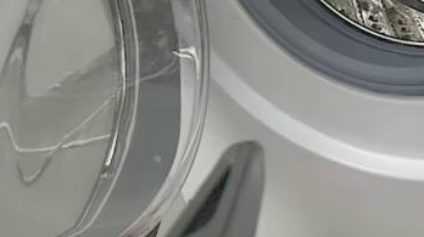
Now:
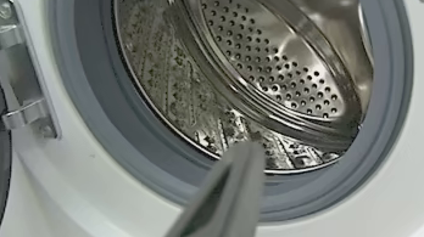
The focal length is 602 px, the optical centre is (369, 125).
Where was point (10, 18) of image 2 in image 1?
out of view
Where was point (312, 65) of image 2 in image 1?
out of view
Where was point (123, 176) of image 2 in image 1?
[266, 41]
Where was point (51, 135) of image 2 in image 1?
out of view
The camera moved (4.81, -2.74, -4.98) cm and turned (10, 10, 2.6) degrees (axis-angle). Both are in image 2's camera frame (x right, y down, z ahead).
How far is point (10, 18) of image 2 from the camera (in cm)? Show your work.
Same point in image 1: out of view, so can't triangulate
Depth by eye ≈ 55.7 cm
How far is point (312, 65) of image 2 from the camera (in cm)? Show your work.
Same point in image 1: out of view, so can't triangulate
Depth by eye ≈ 91.4 cm
